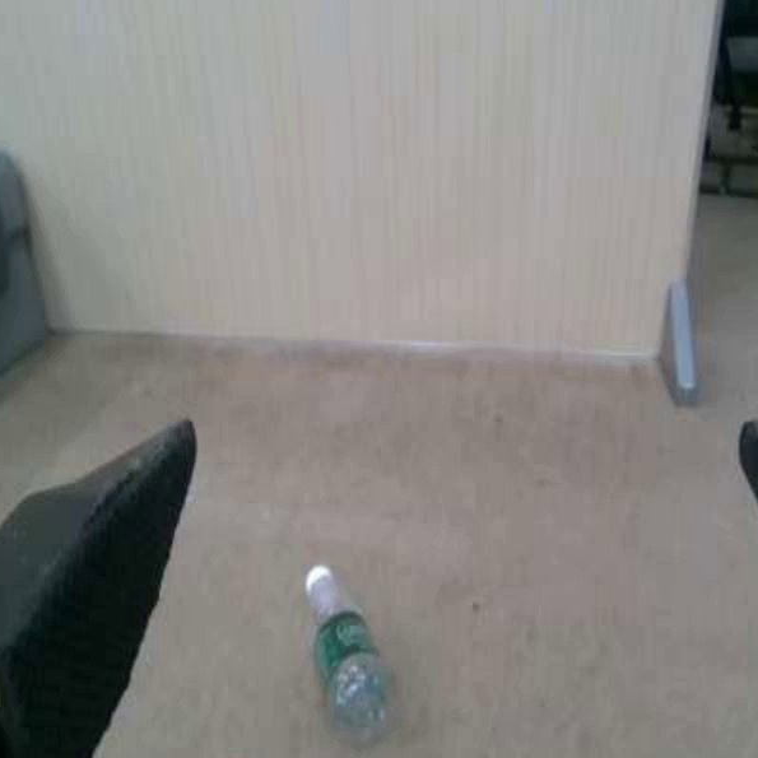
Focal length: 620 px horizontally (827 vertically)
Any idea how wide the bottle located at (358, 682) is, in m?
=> around 0.053m
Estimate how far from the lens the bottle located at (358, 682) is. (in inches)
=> around 21.5in
